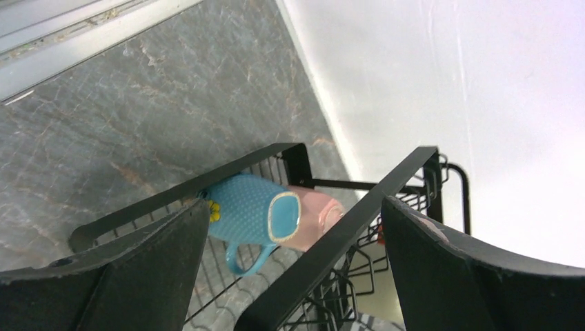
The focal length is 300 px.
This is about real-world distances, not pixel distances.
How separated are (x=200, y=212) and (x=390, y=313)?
0.192 metres

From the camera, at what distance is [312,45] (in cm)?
51.3

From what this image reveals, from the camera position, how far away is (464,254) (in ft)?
0.258

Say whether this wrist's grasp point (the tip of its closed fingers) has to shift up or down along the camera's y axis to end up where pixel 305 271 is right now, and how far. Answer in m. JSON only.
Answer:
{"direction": "down", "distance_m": 0.033}

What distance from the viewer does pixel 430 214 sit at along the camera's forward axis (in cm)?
32.2

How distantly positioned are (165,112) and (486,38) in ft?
1.344

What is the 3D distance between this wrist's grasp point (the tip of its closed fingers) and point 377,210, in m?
0.073

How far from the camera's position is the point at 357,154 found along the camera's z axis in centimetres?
64.2

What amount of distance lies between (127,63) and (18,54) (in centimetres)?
8.1

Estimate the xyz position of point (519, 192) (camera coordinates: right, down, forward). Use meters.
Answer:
(0.383, 0.046, 0.509)

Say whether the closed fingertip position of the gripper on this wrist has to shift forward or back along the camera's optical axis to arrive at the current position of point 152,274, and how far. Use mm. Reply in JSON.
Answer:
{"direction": "back", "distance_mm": 59}

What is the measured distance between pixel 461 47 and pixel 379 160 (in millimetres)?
270

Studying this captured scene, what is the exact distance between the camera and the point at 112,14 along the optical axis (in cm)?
29.2

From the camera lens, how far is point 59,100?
259 mm

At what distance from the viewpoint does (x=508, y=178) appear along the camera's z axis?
0.502m

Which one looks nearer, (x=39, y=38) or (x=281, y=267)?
(x=39, y=38)

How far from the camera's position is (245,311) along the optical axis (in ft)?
0.412

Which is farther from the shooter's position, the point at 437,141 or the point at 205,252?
the point at 437,141

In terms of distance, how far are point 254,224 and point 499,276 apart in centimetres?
24.5

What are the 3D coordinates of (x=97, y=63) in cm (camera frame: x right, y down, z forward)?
(-18.9, -9.8, 28.0)

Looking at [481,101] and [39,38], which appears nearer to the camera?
[39,38]

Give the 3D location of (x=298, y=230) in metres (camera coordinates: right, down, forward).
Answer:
(0.001, 0.074, 0.342)

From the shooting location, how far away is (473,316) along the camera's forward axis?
0.233 ft

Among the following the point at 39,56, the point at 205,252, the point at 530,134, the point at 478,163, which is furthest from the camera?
the point at 478,163

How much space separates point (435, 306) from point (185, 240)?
3.58 inches

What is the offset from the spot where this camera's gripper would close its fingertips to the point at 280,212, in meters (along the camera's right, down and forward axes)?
(-0.015, 0.026, 0.145)

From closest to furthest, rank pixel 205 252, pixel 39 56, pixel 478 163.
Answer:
pixel 39 56
pixel 205 252
pixel 478 163
